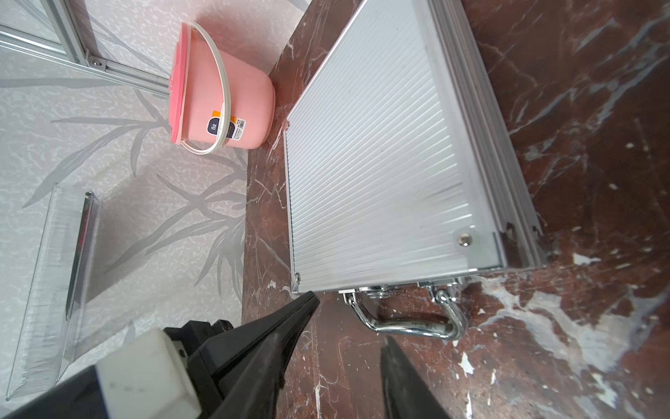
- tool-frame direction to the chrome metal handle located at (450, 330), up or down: down
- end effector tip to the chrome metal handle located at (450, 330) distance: 0.119 m
